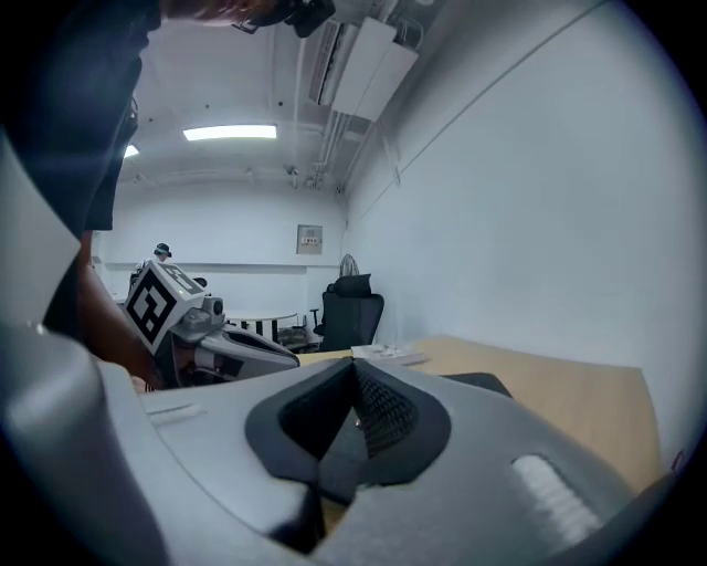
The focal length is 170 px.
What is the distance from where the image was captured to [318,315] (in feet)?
8.577

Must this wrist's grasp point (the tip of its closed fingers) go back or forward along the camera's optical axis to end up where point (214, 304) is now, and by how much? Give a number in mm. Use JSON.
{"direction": "forward", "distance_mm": 56}

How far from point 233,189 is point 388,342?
3.270 m

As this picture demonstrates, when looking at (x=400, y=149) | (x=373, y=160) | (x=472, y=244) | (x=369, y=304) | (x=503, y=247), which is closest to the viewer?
(x=503, y=247)

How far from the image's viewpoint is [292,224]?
263.2cm

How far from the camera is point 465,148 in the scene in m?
0.725

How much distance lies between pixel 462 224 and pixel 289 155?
2466mm

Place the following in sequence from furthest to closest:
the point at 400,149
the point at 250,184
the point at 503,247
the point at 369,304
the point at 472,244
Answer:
the point at 250,184 → the point at 400,149 → the point at 369,304 → the point at 472,244 → the point at 503,247

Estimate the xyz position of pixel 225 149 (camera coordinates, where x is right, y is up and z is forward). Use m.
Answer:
(-1.794, 1.772, 1.665)

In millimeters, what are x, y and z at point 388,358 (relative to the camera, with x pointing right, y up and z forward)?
(125, -297, 549)

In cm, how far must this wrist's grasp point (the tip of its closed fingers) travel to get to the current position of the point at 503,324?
85.8

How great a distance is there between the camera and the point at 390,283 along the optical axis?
153.8 centimetres

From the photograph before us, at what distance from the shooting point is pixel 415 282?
1.210 metres

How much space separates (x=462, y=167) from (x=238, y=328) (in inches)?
47.58

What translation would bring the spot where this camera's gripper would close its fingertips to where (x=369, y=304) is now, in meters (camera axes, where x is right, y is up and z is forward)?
(0.114, -0.137, 0.964)

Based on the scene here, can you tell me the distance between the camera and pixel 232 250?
228.1cm

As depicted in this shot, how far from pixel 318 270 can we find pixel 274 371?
2.649 meters

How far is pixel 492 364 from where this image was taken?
44.2cm

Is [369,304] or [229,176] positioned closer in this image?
[369,304]

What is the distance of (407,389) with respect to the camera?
62mm

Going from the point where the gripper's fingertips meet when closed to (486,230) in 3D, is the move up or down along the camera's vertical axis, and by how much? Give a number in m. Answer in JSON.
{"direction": "up", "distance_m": 0.276}

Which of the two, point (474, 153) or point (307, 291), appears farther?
point (307, 291)

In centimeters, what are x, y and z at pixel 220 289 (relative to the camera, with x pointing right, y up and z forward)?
(-207.5, -21.6, 219.9)

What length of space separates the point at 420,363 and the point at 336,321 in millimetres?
736

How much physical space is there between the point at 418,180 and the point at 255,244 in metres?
2.429

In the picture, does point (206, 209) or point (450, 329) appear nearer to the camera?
point (450, 329)

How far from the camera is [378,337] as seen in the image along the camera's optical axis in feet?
5.618
